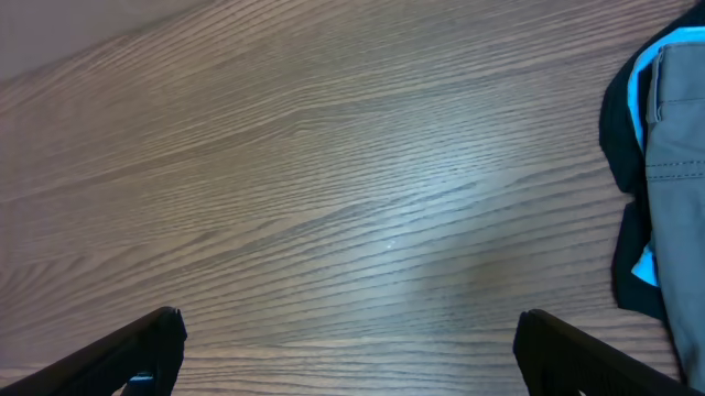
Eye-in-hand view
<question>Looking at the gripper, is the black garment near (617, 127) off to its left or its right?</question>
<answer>Right.</answer>
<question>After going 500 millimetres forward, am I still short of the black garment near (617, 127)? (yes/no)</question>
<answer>No.</answer>
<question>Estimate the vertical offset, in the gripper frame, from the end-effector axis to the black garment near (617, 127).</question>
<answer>Up 8 millimetres.</answer>
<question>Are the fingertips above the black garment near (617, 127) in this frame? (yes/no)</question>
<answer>No.</answer>
